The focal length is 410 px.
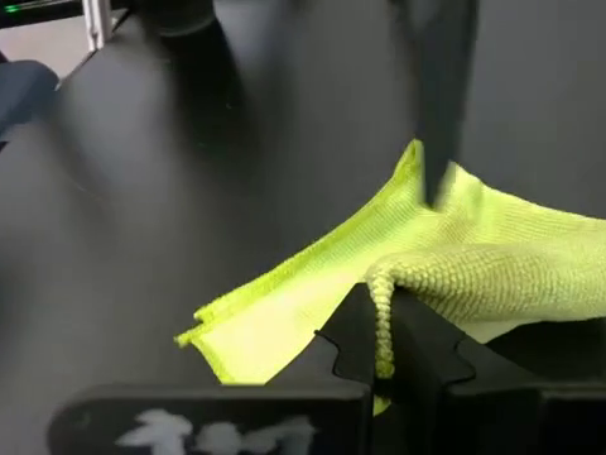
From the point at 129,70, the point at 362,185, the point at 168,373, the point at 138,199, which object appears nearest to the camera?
the point at 168,373

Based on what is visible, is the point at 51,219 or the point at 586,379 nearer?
the point at 586,379

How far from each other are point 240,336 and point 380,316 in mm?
118

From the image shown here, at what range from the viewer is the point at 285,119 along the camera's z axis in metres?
0.300

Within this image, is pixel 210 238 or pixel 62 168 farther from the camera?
pixel 62 168

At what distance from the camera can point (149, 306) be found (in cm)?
22.0

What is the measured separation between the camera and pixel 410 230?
0.642 feet

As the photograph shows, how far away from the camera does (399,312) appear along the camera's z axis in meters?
0.083

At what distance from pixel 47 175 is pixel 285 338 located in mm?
253

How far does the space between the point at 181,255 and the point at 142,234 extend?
0.122 ft

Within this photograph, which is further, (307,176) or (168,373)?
(307,176)

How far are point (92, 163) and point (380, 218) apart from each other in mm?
235

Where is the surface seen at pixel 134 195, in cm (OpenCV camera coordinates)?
(-11.3, -2.2, 28.5)

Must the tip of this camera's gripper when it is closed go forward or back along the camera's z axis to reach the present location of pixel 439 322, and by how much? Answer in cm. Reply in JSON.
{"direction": "back", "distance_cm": 3.1}

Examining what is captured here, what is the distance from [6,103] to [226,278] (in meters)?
1.394

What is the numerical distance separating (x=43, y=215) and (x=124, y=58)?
219mm

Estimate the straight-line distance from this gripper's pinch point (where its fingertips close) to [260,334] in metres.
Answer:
0.093

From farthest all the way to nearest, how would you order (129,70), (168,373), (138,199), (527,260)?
(129,70) → (138,199) → (168,373) → (527,260)

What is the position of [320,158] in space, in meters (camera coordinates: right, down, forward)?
(0.012, -0.044, 0.264)

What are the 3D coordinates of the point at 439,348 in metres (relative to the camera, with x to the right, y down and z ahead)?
(0.023, 0.020, 0.067)

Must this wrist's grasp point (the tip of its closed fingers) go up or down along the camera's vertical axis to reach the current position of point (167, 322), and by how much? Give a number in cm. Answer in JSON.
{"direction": "down", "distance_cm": 2.9}

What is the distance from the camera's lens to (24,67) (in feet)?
4.602

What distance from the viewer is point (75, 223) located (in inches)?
11.04

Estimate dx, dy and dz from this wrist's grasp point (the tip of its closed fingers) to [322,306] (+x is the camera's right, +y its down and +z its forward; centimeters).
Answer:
(-1.1, 1.6, 7.7)

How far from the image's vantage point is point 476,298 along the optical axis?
0.364 ft

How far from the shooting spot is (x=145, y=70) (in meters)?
0.408

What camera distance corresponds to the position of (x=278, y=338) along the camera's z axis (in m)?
0.183
